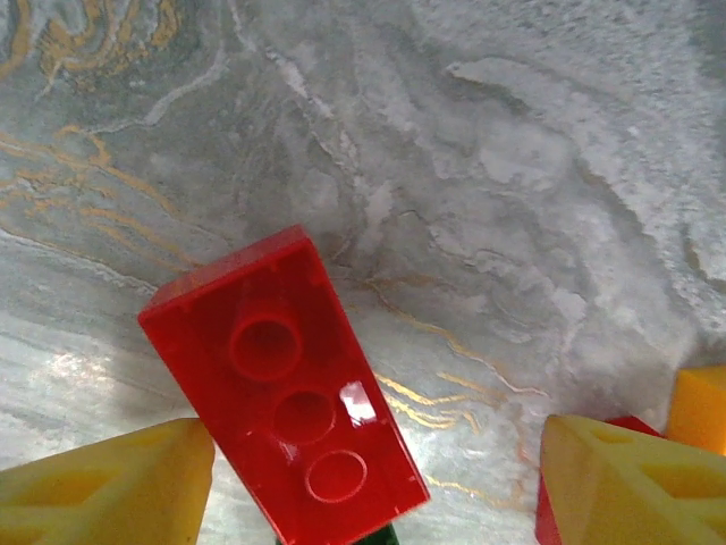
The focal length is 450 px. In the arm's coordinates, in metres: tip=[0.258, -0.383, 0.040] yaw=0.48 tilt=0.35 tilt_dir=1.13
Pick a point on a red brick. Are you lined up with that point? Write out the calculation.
Red brick: at (284, 397)
Going straight down, the gripper lands at: (374, 440)
Gap right in the image ≈ -0.018 m
Gap up in the image ≈ 0.013 m
Image right, in the arm's axes = (cos(yaw), sin(yaw)) = (cos(0.48), sin(0.48)) = (0.887, 0.462)
Image up, in the arm's axes = (-sin(yaw), cos(yaw)) = (-0.462, 0.887)
Move = gap right × image right + gap up × image up = -0.018 × (0.887, 0.462) + 0.013 × (-0.462, 0.887) = (-0.022, 0.003) m
New position = tip + move = (0.258, -0.383) + (-0.022, 0.003) = (0.236, -0.380) m
Distance to move = √((-0.022)² + 0.003²) = 0.022 m
Lined up (within 0.02 m)? 0.022 ≥ 0.02, so no
